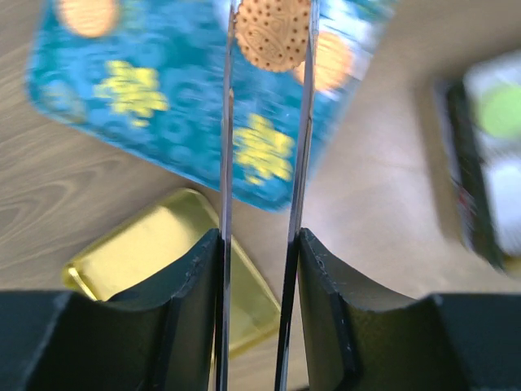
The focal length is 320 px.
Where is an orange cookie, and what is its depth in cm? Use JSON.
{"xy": [91, 18], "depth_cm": 26.4}
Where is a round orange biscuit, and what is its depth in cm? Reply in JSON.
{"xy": [334, 61], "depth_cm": 26.4}
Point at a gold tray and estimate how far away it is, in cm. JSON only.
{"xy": [158, 235], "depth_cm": 31.4}
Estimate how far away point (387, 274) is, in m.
0.315
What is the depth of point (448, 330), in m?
0.033
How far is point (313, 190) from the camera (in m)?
0.301
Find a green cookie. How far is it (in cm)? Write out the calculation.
Position in the image: (498, 112)
Opposite edges: (498, 87), (498, 137)
Size in the image = 137 - 87 = 50 px
Physical size ≈ 4.1 cm
Depth = focal length * physical size / size in the image = 320 * 4.1 / 50 = 26.2 cm
